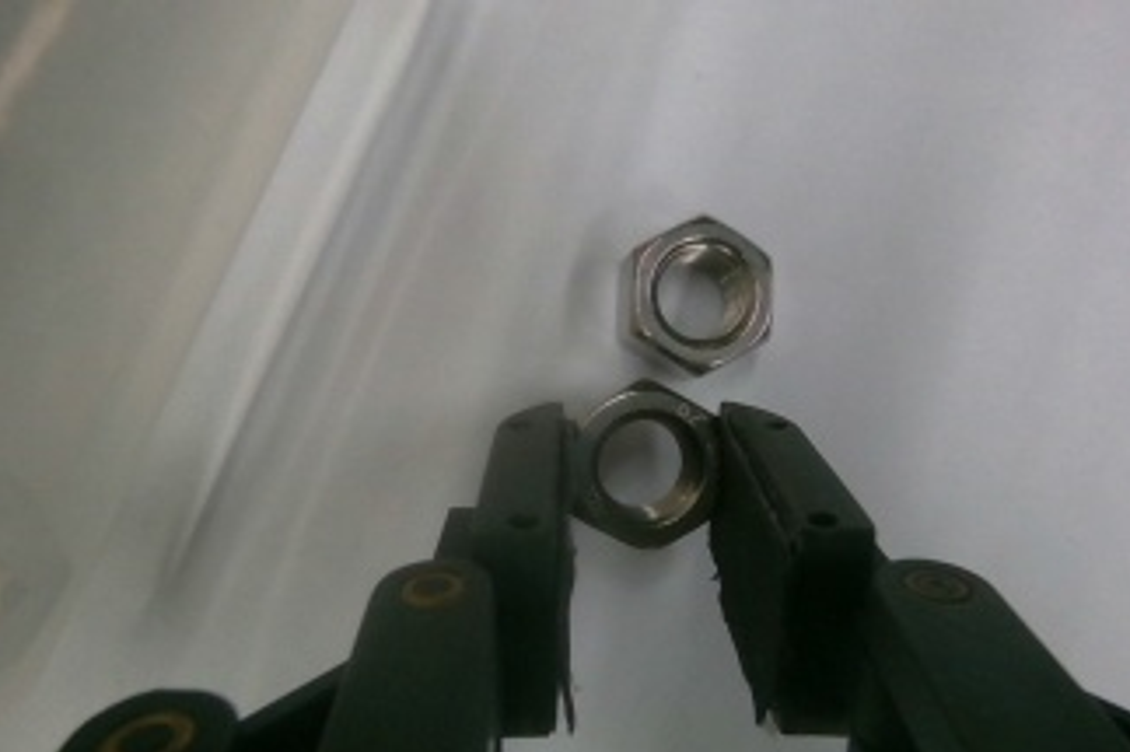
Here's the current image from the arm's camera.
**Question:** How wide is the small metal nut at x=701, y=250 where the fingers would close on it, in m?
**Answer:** 0.021 m.

